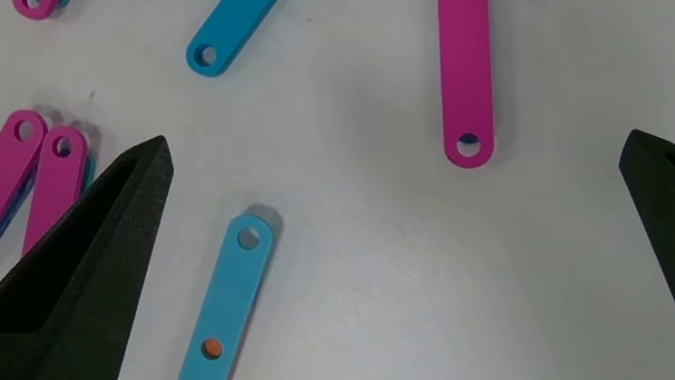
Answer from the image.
> Estimate depth: the spot at pixel column 364, row 32.
Approximately 25.5 centimetres
> Camera-to-spot at pixel column 393, row 240 range?
Approximately 25.3 centimetres
> If you measured straight from the spot at pixel column 364, row 32 to the blue strip at column 217, row 349 with a ruler, what would you get?
Approximately 15.1 centimetres
> Need depth of the blue strip at column 217, row 349 from the camera.
Approximately 25.7 centimetres
> The spot at pixel column 180, row 37 is how far from the camera?
Approximately 26.6 centimetres
